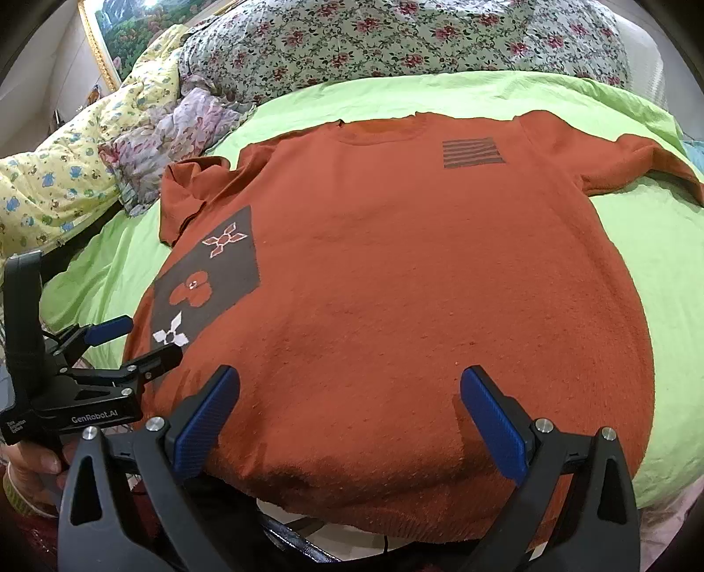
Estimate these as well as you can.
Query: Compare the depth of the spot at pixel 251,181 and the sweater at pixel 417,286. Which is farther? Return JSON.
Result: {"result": "spot at pixel 251,181"}
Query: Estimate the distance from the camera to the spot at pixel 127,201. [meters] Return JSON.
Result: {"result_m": 0.490}
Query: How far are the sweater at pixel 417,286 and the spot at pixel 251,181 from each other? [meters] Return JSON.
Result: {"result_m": 0.282}
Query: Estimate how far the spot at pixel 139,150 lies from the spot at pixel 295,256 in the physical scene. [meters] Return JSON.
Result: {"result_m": 0.617}
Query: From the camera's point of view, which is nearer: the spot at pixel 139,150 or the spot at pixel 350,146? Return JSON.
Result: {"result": "spot at pixel 350,146"}
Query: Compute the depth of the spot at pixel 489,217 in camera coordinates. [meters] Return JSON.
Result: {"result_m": 0.200}
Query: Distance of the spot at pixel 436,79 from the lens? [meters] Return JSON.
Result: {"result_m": 0.439}
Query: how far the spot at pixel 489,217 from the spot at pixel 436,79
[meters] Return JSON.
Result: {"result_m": 0.474}
